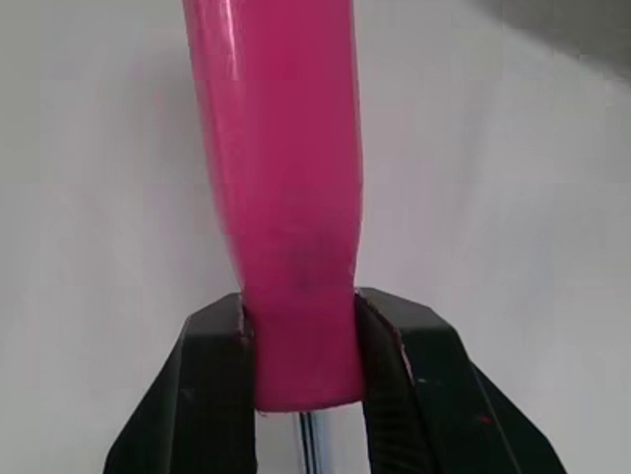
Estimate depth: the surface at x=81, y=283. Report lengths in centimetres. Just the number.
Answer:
12.0
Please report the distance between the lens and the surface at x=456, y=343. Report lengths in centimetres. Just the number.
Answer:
7.5
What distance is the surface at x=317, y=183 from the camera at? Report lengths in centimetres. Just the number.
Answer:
8.2
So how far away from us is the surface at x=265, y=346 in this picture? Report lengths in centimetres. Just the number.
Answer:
8.4
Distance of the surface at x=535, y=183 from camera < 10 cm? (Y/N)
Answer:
N
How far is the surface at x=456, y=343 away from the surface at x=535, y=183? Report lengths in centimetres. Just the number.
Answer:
7.0
